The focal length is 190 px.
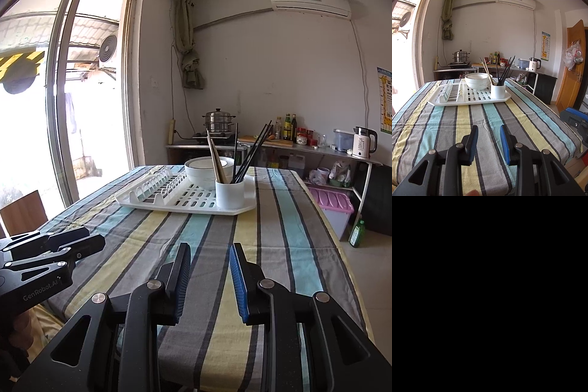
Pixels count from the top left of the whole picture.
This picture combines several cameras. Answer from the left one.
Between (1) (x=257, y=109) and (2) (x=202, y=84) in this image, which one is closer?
(1) (x=257, y=109)

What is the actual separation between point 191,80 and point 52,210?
5.589 ft

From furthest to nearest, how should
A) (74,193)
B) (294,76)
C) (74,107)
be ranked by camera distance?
(74,107)
(294,76)
(74,193)

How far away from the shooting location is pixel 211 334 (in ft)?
0.548

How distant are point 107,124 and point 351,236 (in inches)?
136.38

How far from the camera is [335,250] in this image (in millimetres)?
261

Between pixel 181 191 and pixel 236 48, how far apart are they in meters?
1.777

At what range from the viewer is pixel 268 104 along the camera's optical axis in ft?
4.970

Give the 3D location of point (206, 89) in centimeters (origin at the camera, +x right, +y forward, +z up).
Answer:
(9.5, 172.2, 112.1)

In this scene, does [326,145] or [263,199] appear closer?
[263,199]

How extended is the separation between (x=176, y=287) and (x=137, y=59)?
1.606 metres

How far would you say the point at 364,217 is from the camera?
1134 millimetres

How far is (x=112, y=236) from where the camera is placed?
1.183 ft

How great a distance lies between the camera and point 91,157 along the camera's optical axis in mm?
3066

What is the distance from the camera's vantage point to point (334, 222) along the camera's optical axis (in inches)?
45.05

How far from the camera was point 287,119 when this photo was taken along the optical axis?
143.8 centimetres

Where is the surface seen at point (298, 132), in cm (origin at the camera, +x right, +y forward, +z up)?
(91.7, 142.5, 58.8)
